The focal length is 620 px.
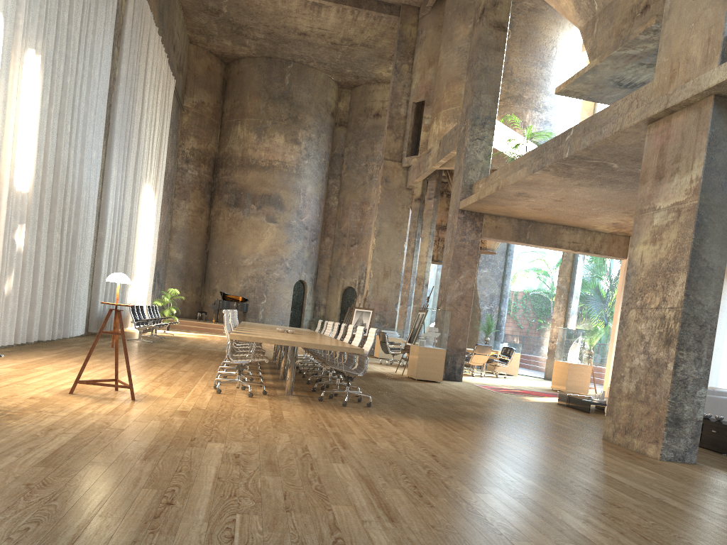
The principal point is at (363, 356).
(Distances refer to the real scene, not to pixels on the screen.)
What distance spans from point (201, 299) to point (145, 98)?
11.6 meters

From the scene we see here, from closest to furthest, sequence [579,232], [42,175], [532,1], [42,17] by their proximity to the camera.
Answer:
[42,17], [42,175], [579,232], [532,1]

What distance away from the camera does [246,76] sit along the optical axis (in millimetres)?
26262

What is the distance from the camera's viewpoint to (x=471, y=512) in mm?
3836

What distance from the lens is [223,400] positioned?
7125 mm

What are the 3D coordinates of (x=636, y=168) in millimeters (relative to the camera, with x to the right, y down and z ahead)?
(4075, -2812, 9313)

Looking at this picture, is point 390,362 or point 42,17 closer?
point 42,17

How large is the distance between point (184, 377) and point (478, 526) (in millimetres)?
6245

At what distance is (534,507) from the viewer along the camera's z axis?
13.5ft

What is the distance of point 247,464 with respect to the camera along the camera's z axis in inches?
171

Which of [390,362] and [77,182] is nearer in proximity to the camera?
[77,182]

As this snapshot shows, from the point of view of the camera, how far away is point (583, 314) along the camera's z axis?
37532 millimetres

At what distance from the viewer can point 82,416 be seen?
5292mm

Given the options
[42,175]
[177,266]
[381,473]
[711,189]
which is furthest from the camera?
[177,266]

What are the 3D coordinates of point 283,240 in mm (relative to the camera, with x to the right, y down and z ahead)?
(-3409, -4949, 26627)

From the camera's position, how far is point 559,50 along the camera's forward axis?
17.0 metres

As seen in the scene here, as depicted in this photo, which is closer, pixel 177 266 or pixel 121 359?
pixel 121 359

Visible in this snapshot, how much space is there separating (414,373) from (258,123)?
17309 mm

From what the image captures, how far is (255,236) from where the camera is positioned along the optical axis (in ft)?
86.5

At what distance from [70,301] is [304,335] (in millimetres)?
5314

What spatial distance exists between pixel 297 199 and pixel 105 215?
13115mm

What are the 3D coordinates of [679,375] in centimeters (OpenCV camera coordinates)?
(335, 19, 661)

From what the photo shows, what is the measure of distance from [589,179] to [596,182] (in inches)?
7.8
